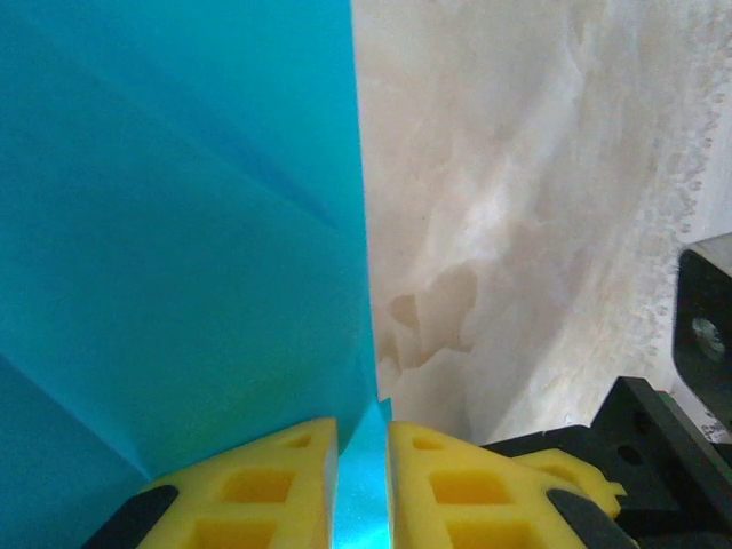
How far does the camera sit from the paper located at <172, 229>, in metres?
0.060 m
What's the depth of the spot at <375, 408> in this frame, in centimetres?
9.9 cm
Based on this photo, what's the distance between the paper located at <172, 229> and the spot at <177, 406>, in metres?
0.026 m
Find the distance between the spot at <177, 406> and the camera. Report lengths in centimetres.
6.6 cm
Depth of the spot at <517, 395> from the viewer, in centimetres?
17.7 cm
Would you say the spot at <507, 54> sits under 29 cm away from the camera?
yes
